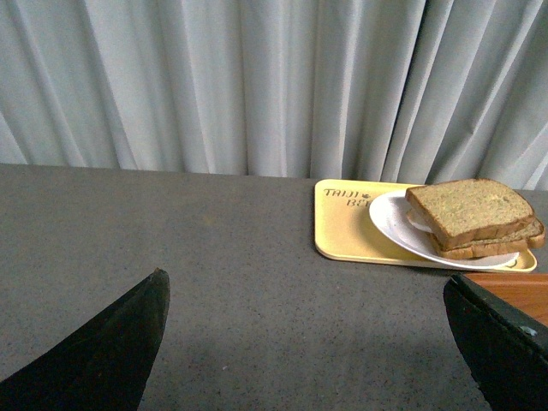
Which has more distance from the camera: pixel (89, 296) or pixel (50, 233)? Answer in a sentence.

The more distant is pixel (50, 233).

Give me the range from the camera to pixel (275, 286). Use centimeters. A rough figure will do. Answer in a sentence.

That's 43cm.

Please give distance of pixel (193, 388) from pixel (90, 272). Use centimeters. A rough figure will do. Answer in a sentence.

I get 24cm.

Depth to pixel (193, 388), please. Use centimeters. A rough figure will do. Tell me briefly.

Roughly 32cm.

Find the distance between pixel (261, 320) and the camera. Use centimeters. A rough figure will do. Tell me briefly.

Looks like 39cm.

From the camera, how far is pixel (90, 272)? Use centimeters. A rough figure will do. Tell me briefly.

Looks like 46cm.

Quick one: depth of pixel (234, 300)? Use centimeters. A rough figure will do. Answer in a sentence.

The camera is 41cm from pixel (234, 300).

